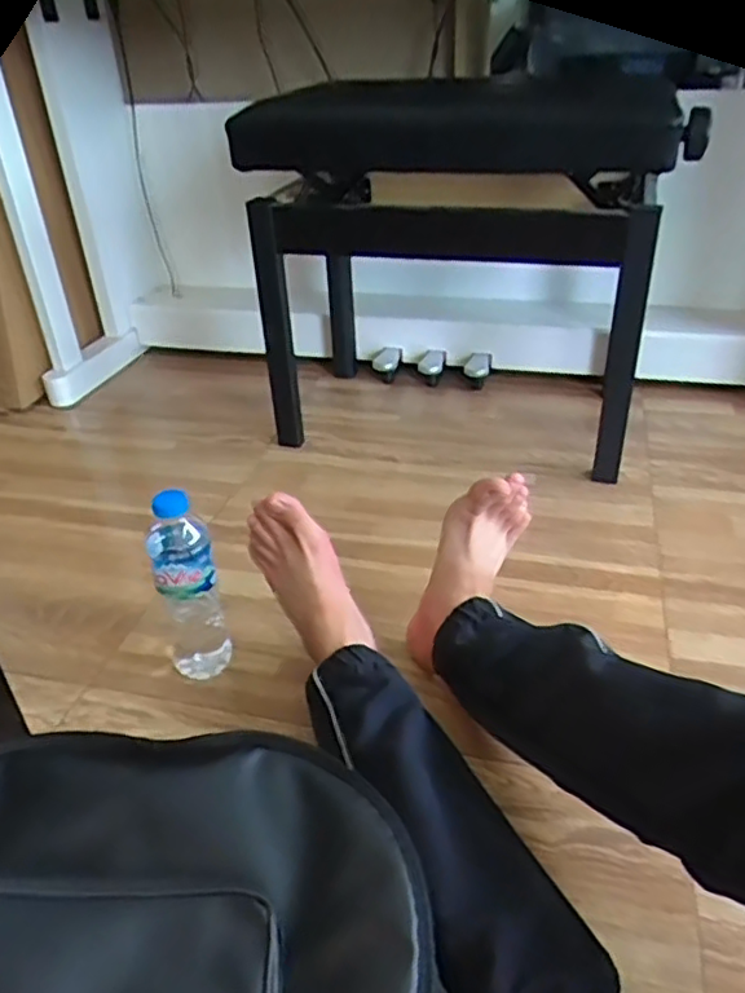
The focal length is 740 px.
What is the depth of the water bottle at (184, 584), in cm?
74.7
